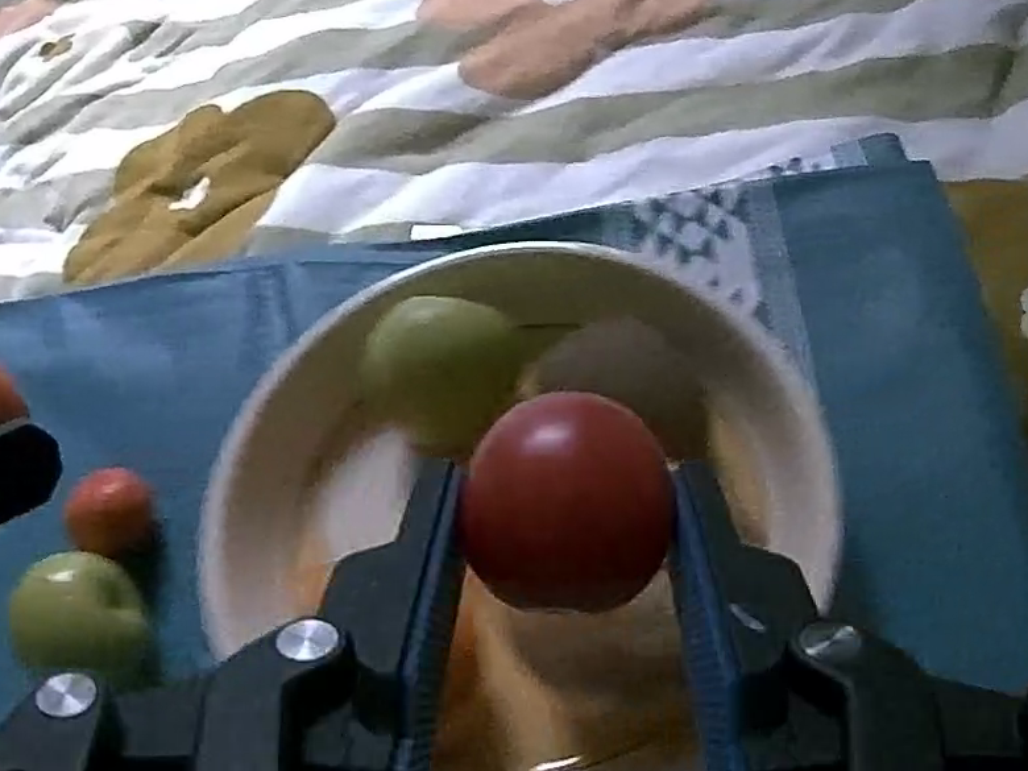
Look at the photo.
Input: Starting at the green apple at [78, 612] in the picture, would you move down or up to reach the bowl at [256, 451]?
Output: up
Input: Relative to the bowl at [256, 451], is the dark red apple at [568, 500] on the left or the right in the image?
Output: right
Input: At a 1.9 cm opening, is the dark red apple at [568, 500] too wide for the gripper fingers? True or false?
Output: true
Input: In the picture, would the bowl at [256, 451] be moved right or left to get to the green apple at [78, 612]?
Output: left
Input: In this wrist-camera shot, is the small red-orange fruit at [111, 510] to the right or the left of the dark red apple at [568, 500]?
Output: left
